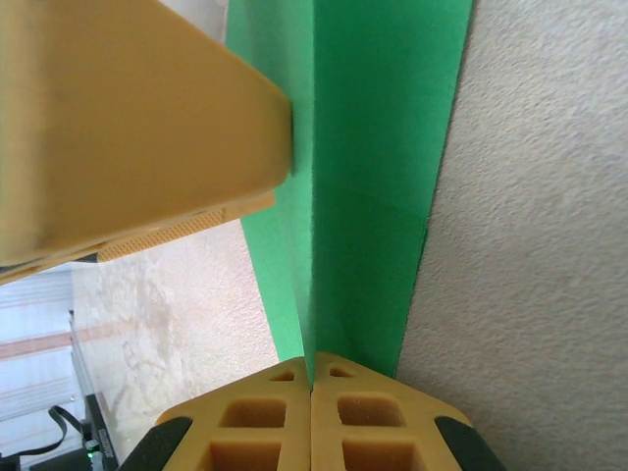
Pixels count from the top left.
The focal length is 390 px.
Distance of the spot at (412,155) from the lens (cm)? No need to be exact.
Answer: 8 cm
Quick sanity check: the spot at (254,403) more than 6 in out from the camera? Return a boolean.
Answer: false
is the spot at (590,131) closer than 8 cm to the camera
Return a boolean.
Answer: true
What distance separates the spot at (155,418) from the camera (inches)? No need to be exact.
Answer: 10 in
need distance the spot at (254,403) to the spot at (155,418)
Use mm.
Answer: 220 mm
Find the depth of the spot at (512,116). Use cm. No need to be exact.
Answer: 6 cm
